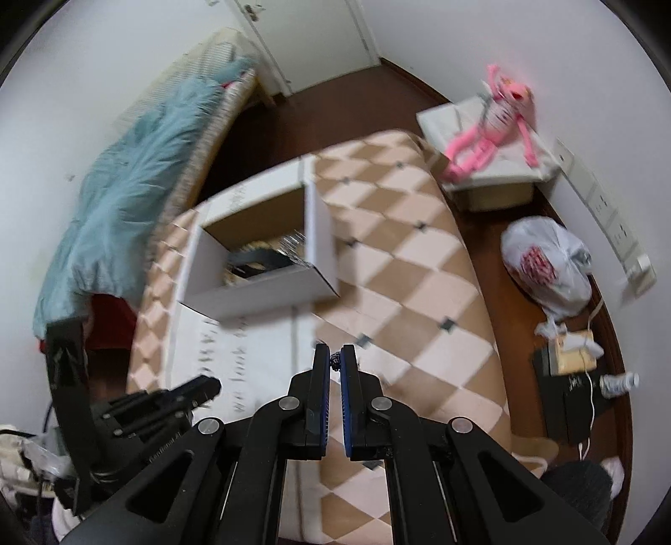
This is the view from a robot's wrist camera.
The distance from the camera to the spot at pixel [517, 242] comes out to 0.573 m.
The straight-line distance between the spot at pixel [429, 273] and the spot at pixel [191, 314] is 0.343 m.
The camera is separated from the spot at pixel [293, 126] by 1.567 m.
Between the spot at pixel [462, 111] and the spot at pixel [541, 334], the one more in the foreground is the spot at pixel [541, 334].
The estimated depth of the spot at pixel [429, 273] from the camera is 0.259 m.
